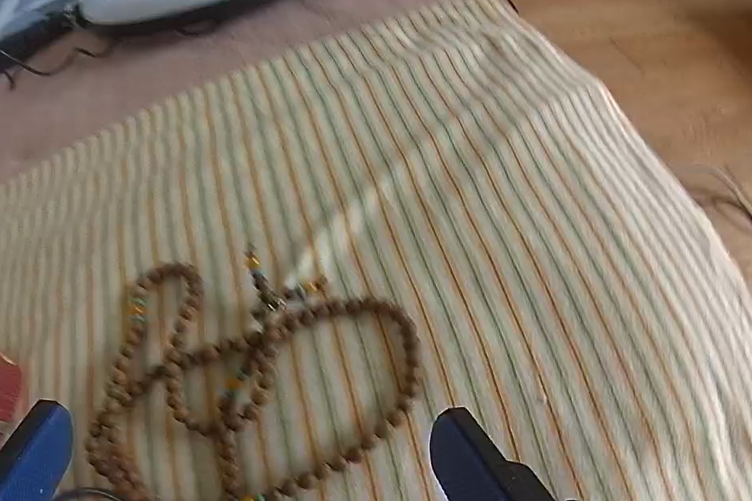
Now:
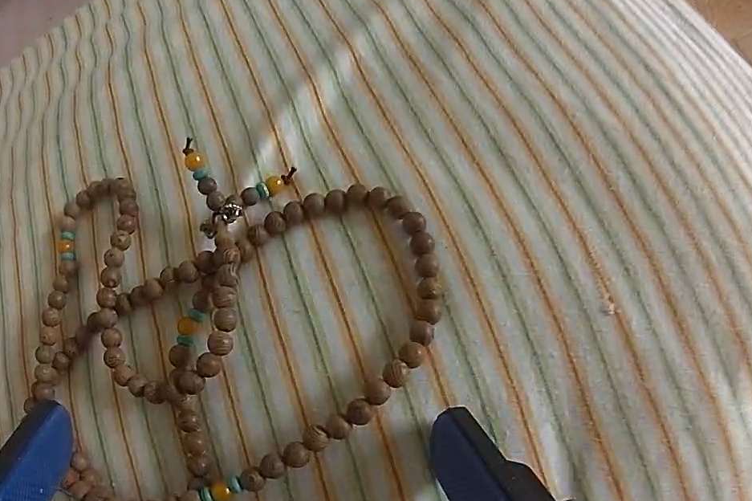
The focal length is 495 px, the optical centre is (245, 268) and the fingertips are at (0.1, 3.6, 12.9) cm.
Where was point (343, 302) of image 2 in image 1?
[351, 378]
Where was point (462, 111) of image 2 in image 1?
[454, 247]
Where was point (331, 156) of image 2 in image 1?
[353, 273]
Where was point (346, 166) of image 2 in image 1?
[363, 282]
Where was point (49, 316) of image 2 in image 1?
[121, 363]
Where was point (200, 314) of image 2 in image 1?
[244, 375]
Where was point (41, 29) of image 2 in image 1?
[115, 114]
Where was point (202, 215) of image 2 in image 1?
[253, 303]
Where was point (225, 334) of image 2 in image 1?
[264, 390]
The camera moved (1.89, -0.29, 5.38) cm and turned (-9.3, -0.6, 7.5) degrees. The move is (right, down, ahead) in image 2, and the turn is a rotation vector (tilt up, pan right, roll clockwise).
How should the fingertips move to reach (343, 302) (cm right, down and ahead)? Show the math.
In image 1: (351, 378)
Lens distortion: too large to triangulate
Depth by eye ≈ 13.5 cm
Right of the camera = (x − centre x) × depth / focal length = (343 − 245) × 13.5 / 495 = 2.7 cm
Down from the camera = (y − centre y) × depth / focal length = (302 − 268) × 13.5 / 495 = 0.9 cm
Offset = (right, down, depth) − fingertips = (2.7, 0.9, 13.5) − (0.1, 3.6, 12.9) = (2.6, -2.7, 0.6) cm
Between the fingers? no
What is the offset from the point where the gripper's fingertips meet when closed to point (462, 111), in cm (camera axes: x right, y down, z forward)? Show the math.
In image 1: (454, 247)
Lens distortion: too large to triangulate
Depth by eye ≈ 14.1 cm
Right of the camera ≈ 6.9 cm
Down from the camera ≈ -5.0 cm
Offset = (right, down, depth) − fingertips = (6.9, -5.0, 14.1) − (0.1, 3.6, 12.9) = (6.8, -8.6, 1.2) cm
Between the fingers? no
